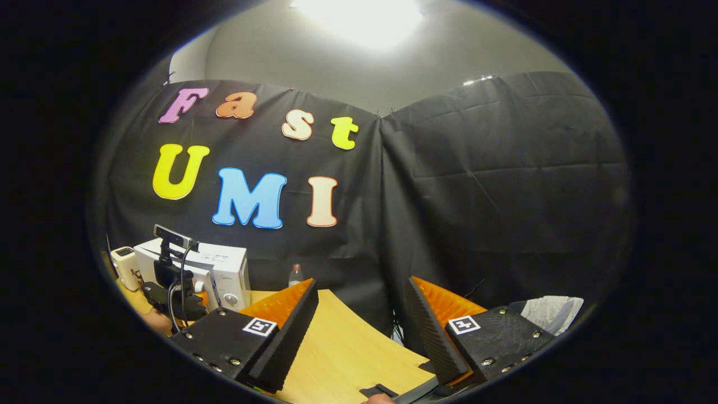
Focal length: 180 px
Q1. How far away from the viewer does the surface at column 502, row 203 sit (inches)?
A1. 21.3in, roughly.

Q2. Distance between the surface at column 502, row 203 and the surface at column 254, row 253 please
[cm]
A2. It's about 109.1cm.

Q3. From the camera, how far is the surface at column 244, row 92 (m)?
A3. About 0.694m.

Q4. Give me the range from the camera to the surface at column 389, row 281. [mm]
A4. It's 901mm away.

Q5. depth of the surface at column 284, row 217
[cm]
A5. Somewhere near 81.3cm.

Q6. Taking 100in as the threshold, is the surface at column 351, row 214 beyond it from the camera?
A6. no

